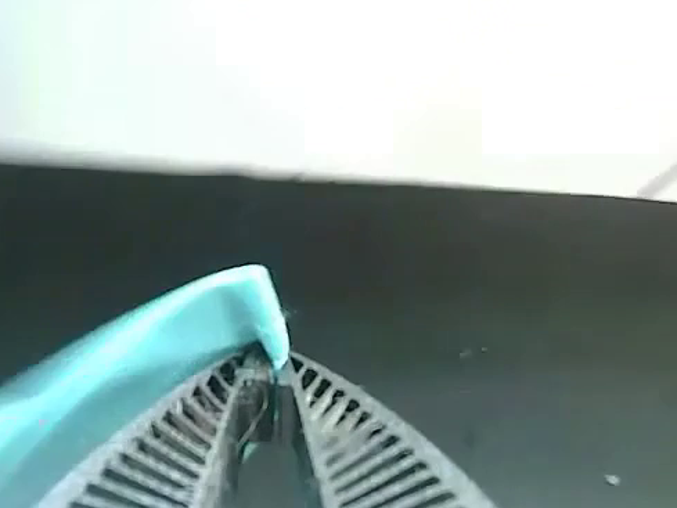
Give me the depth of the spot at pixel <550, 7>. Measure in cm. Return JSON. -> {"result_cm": 45.3}
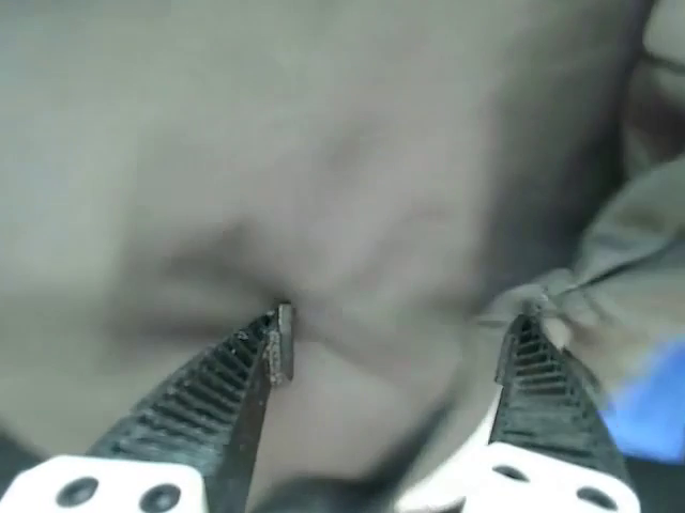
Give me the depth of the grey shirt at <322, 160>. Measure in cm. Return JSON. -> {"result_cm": 15.6}
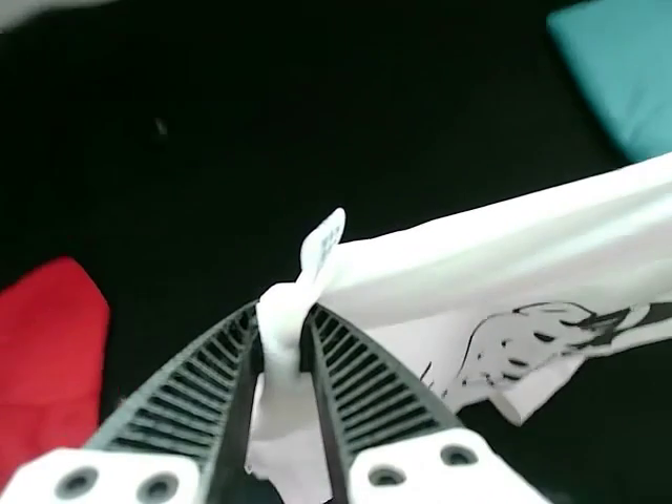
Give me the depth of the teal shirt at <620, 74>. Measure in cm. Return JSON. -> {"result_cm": 40.8}
